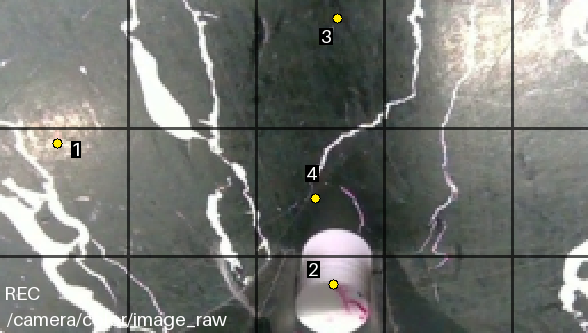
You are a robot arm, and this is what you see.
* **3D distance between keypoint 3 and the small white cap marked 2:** 6 cm
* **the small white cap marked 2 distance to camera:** 14 cm
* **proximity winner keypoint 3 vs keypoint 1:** keypoint 3
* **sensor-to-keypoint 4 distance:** 15 cm
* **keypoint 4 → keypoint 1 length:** 7 cm
